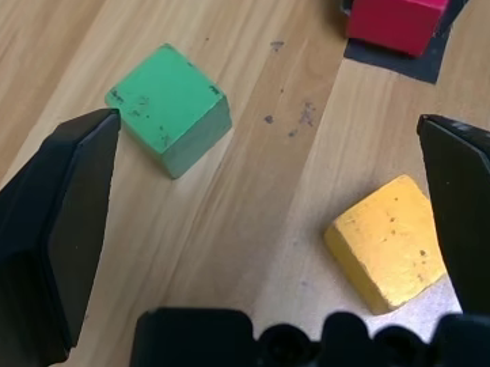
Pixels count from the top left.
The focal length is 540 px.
In a NumPy image array indexed as img[row, col] with row 0 at the top, is the row index of the yellow block at x=380, y=239 smaller than that of the small matte muted green cube at x=170, y=103?
no
If the camera pans right, will the small matte muted green cube at x=170, y=103 drift toward the middle of the frame?
no
To get the yellow block at x=380, y=239 sliding away from the small matte muted green cube at x=170, y=103, which side of it do I hit, right or left, camera view?
left
